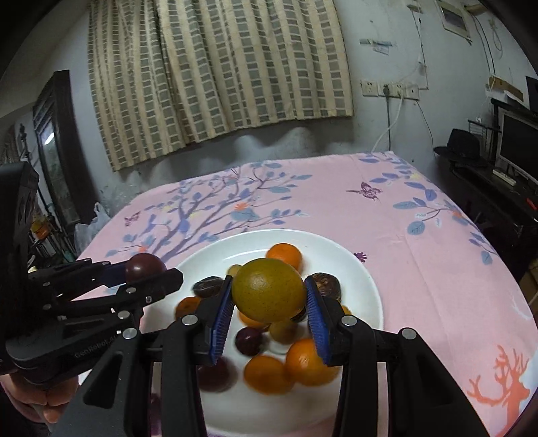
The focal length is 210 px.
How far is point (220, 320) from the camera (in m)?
0.081
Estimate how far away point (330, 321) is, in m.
0.080
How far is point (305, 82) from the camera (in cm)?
66.9
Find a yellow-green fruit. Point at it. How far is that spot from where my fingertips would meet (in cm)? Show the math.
Where the fingertips would meet: pixel (272, 286), depth ≈ 12.9 cm
Yellow-green fruit: pixel (268, 288), depth ≈ 9.7 cm
Ahead = object depth − fingertip depth = 9.7 − 12.9 = -3.2 cm
Right of the fingertips ≈ -0.2 cm
Down from the fingertips ≈ -0.8 cm
Total distance = √(ahead² + right² + down²) = √((-3.2)² + (-0.2)² + (-0.8)²) = 3.3 cm
